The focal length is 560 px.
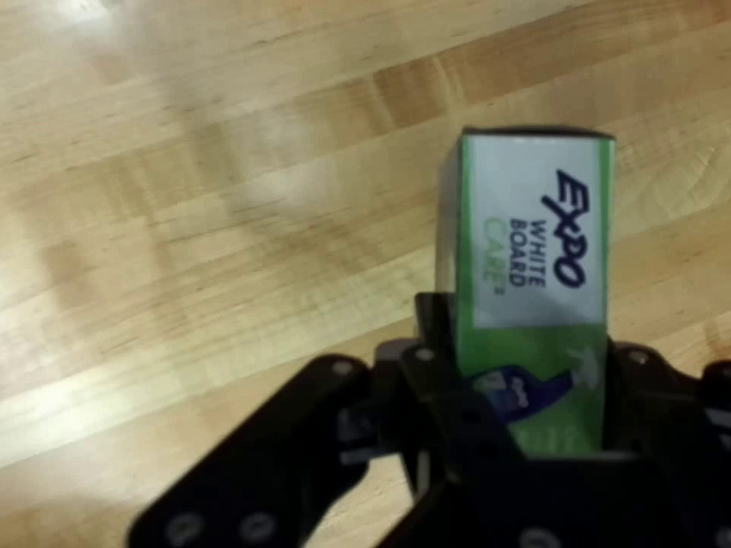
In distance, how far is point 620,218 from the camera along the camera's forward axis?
0.257 metres

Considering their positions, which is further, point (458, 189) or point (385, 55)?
point (385, 55)

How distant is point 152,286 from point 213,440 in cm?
7.4

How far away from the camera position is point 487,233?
0.127 m

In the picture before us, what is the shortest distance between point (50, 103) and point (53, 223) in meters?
0.048

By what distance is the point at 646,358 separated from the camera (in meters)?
0.123

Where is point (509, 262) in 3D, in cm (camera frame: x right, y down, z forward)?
(3.3, -0.3, 12.7)

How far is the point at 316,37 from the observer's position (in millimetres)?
239

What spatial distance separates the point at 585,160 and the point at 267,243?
0.505 ft

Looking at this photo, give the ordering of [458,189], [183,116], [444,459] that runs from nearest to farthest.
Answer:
[444,459] < [458,189] < [183,116]

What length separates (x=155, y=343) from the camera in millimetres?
250

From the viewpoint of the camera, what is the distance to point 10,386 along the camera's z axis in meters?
0.248

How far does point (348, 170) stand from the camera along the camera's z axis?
24.6 centimetres

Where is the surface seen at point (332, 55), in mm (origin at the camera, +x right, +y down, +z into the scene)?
(-14, -93, 240)

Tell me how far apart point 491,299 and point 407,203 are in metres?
0.128

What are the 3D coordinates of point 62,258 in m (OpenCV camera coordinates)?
(-0.126, -0.007, 0.243)

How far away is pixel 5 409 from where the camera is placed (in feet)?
0.817

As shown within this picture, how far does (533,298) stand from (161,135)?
0.585 ft

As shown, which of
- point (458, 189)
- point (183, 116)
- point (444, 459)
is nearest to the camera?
point (444, 459)

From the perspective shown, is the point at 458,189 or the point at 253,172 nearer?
the point at 458,189

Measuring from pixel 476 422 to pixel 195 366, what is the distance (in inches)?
7.27

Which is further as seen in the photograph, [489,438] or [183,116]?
[183,116]

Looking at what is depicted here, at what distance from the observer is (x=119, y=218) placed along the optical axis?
0.795ft
